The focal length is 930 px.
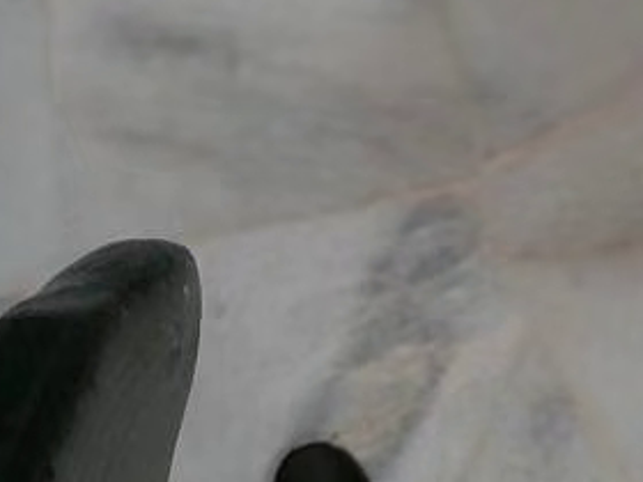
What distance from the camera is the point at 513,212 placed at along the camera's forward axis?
0.694m

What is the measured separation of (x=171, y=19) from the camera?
2.483 ft

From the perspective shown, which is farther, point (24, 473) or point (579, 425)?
point (579, 425)

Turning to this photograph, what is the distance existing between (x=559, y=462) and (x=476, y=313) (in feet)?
0.390

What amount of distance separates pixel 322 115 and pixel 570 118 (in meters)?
0.193

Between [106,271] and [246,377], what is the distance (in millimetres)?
607

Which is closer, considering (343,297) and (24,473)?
(24,473)

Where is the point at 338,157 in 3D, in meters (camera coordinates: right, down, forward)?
(0.013, -0.066, 0.715)

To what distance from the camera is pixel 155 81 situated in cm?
74.6

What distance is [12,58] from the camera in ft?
2.533

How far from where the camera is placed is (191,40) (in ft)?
2.462

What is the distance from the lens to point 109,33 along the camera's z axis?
762 millimetres

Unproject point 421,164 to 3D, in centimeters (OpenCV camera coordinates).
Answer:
(7.6, -6.1, 70.8)

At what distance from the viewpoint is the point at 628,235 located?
0.685 m

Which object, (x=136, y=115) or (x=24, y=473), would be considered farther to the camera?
(x=136, y=115)

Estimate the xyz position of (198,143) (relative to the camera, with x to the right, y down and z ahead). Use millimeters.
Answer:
(-96, -78, 729)

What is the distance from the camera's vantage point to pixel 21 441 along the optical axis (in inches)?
2.47

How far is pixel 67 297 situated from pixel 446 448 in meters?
0.609

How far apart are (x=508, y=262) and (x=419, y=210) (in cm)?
7.8

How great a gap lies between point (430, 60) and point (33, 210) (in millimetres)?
333

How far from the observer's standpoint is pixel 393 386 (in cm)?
67.4
